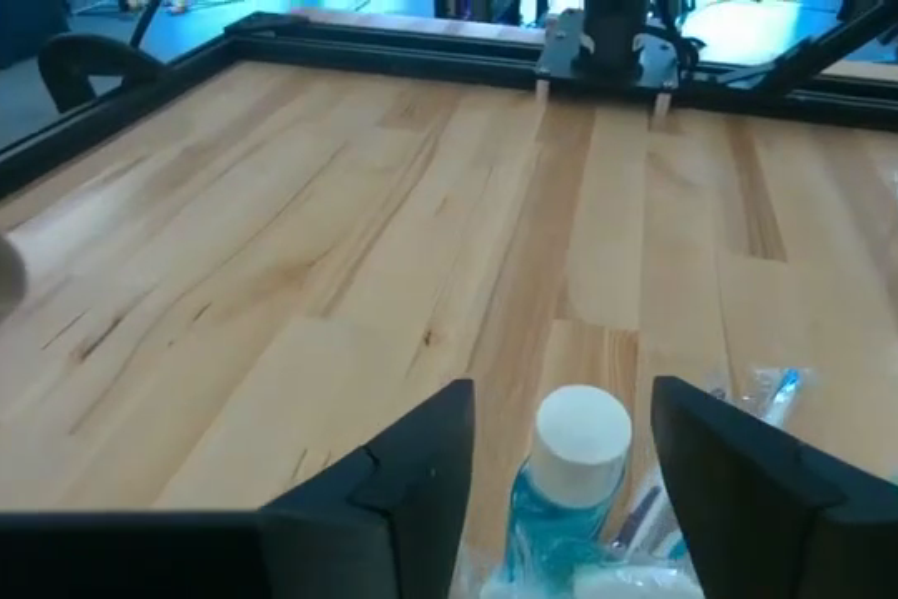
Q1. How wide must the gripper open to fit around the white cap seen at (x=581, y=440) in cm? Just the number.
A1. 2.1

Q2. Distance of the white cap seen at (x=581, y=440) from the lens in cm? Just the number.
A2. 12.4

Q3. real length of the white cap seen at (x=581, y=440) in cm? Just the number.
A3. 3.0

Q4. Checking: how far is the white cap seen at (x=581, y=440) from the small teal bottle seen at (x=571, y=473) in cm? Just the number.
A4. 0.8

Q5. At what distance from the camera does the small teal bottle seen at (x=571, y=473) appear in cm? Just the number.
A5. 12.4

